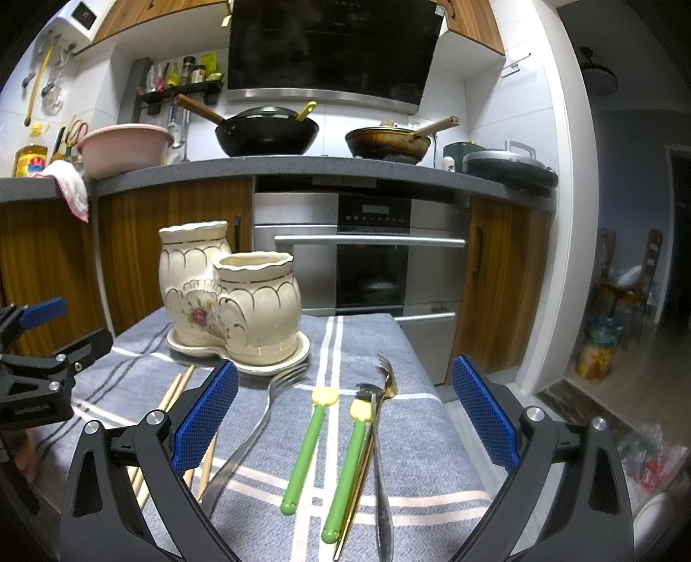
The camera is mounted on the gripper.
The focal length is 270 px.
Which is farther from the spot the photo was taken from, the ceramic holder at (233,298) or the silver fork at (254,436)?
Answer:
ceramic holder
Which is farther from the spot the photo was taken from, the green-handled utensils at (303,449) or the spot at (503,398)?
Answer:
green-handled utensils at (303,449)
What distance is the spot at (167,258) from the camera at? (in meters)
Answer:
0.232
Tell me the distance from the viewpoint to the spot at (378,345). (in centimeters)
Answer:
33.4
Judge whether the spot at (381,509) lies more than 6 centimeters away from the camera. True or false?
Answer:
True
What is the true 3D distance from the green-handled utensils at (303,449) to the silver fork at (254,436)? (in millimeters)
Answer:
43
